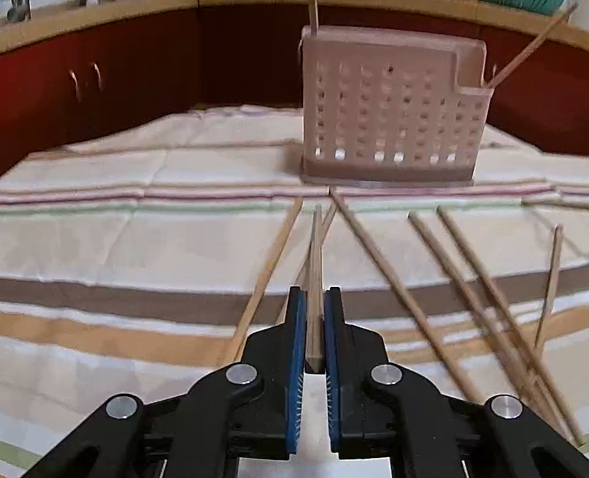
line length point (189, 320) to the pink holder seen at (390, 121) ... 242 mm
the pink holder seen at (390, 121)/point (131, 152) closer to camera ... the pink holder seen at (390, 121)
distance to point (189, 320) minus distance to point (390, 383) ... 166 mm
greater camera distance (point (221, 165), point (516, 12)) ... point (516, 12)
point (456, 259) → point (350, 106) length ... 162 mm
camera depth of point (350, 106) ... 327 mm
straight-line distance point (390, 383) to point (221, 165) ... 368 mm
